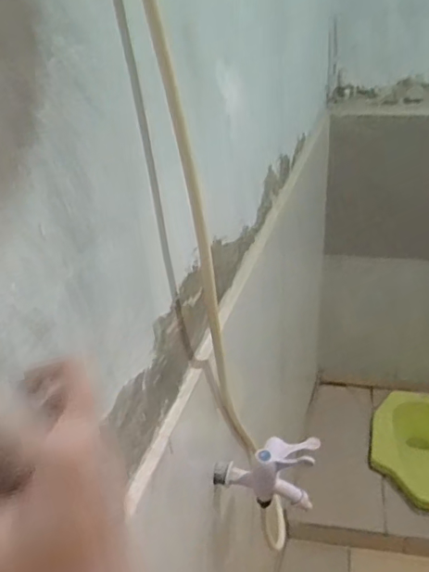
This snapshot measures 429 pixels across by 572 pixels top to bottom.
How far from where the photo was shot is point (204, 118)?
0.665 metres

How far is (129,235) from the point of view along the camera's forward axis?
482mm

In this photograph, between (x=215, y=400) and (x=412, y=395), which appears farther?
(x=412, y=395)

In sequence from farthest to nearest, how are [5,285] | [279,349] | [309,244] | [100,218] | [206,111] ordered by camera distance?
[309,244] → [279,349] → [206,111] → [100,218] → [5,285]

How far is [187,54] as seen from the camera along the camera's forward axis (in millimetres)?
590

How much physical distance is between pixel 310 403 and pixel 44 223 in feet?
5.083

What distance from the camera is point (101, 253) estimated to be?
43.8cm

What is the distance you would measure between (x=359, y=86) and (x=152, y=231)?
3.764 ft

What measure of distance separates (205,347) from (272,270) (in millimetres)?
462

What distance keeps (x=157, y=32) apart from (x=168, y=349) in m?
0.313

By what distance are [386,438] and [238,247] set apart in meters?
1.243

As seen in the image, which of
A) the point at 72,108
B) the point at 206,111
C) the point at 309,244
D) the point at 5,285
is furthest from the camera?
the point at 309,244

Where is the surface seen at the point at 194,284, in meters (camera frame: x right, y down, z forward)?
(-0.025, -0.002, 0.653)

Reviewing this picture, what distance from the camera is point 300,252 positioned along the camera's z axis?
1.817 metres

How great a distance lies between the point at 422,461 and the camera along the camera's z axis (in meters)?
1.730

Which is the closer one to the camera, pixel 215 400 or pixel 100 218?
pixel 100 218

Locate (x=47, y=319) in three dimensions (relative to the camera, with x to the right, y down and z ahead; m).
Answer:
(-0.117, 0.024, 0.377)

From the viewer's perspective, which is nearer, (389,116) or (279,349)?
(279,349)

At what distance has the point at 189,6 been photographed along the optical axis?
56.8 centimetres

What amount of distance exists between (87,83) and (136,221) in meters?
0.133

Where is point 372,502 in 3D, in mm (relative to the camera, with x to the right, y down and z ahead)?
(474, 650, 1587)

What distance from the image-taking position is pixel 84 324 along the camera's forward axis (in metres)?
0.426

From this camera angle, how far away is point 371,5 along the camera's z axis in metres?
1.363
